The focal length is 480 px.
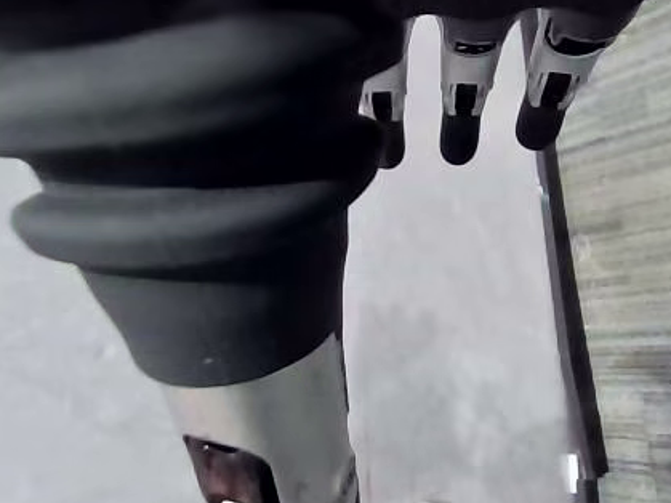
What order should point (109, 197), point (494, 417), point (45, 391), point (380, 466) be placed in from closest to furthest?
point (109, 197) → point (45, 391) → point (380, 466) → point (494, 417)

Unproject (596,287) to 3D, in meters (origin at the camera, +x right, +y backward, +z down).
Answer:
(0.361, -0.634, 0.049)

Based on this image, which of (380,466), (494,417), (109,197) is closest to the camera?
(109,197)

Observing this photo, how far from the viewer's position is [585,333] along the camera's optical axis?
0.638m

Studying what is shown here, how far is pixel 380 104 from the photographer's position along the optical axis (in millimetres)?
129

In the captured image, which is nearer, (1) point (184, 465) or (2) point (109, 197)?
(2) point (109, 197)

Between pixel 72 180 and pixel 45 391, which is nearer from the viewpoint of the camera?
pixel 72 180

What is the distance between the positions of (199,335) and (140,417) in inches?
9.01

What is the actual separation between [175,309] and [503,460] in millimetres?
505

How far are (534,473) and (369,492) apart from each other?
0.866 ft

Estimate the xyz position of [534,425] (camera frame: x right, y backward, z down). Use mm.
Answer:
(229, -536, 200)

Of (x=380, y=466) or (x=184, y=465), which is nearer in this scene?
(x=184, y=465)

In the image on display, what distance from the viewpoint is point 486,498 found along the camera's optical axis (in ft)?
1.458

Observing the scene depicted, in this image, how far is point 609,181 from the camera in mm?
641

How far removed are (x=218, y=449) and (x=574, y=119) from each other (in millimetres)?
762

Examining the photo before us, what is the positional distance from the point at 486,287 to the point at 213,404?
0.494m

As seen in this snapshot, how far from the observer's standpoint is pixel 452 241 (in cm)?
49.0

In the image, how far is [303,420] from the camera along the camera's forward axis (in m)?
0.068

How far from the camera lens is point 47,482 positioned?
228mm

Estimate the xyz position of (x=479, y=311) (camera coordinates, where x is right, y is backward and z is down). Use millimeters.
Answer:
(155, -503, 64)

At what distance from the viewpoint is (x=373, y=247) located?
1.326ft

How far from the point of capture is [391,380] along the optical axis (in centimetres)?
38.9

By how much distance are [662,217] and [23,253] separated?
2.178 feet
